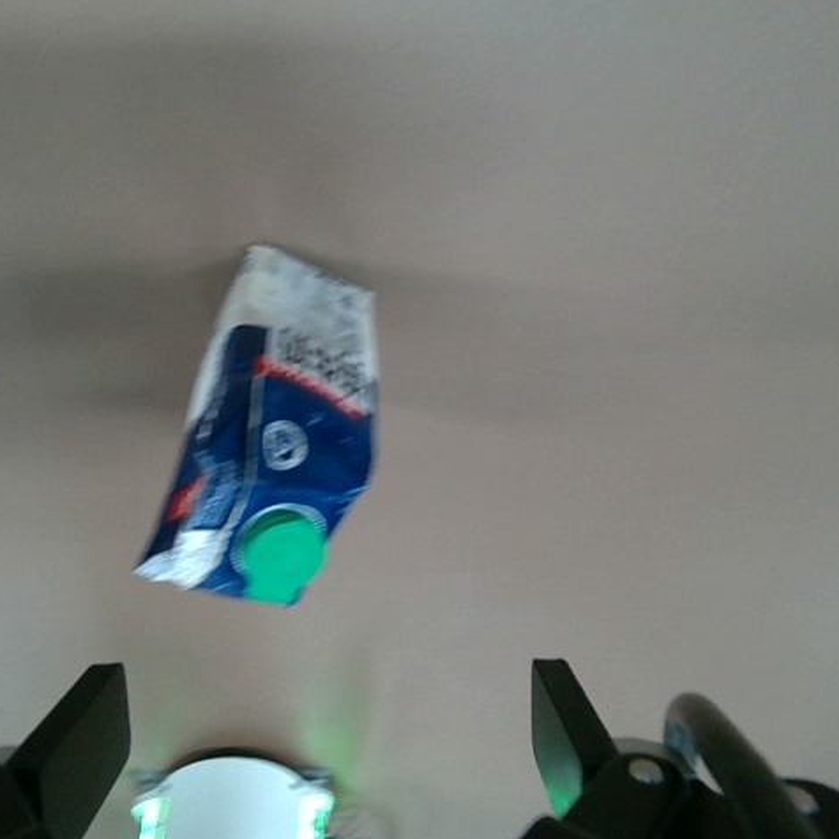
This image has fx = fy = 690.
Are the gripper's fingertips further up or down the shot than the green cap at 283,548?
down
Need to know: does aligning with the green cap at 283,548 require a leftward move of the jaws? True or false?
true
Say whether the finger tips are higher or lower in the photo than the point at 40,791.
higher
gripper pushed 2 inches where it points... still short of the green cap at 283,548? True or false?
true
